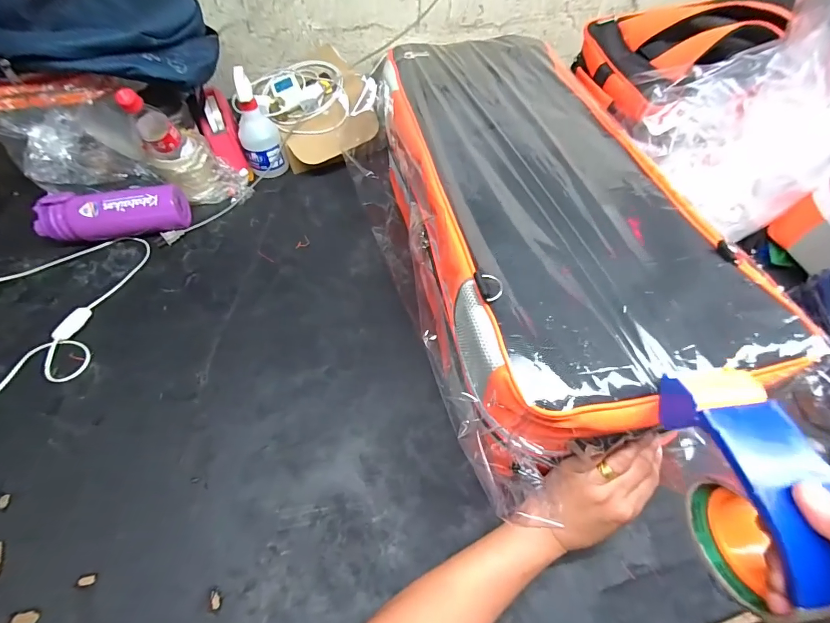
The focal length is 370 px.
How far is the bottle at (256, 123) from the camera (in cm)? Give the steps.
Opposite edges: (234, 66), (277, 176)
Actual size ≈ 23.6 cm
Size in the image = √((277 − 234)² + (176 − 66)²) = 118 px
Distance from the camera = focal length × actual size / size in the image = 370 × 23.6 / 118 = 74.0 cm
